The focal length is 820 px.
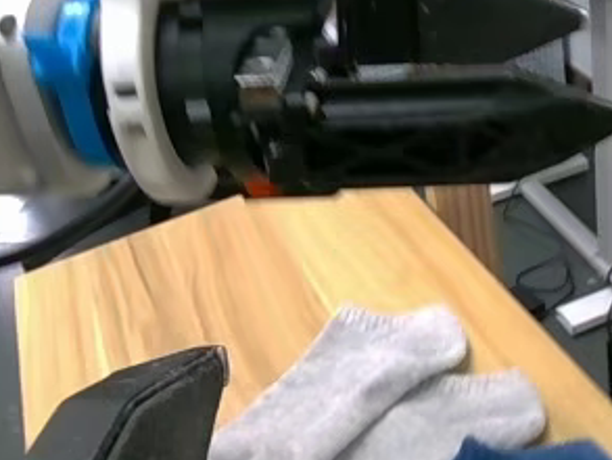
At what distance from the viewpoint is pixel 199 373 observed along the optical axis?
0.335 ft

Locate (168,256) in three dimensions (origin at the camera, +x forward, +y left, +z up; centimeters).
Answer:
(66.5, 10.6, -2.1)

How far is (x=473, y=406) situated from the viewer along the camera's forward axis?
43.3 centimetres

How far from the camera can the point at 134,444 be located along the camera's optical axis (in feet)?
0.254

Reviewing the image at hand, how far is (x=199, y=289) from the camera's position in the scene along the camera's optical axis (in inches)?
24.24

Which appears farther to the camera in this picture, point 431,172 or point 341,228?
point 341,228

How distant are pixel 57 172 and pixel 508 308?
0.340 m

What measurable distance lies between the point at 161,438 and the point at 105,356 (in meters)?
0.510

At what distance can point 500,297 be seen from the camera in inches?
20.54

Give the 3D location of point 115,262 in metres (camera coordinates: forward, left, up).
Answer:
(0.678, 0.149, -0.027)

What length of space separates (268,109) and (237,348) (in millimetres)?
363

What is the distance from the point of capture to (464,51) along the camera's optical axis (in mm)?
254

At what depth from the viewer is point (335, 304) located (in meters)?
0.559

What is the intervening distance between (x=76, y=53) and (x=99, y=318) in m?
0.419

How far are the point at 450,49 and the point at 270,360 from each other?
318 mm

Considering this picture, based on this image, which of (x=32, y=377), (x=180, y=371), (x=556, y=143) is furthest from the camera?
(x=32, y=377)

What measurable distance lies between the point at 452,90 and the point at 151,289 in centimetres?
47.1

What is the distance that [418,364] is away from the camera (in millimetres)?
461

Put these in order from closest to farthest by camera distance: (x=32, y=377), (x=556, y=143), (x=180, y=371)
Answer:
1. (x=180, y=371)
2. (x=556, y=143)
3. (x=32, y=377)

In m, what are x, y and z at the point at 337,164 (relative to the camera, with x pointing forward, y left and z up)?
(0.207, -0.008, 0.016)

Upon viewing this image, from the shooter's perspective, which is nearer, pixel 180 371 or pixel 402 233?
pixel 180 371

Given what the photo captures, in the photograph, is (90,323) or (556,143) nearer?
(556,143)

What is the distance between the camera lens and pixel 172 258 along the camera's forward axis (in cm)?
66.1
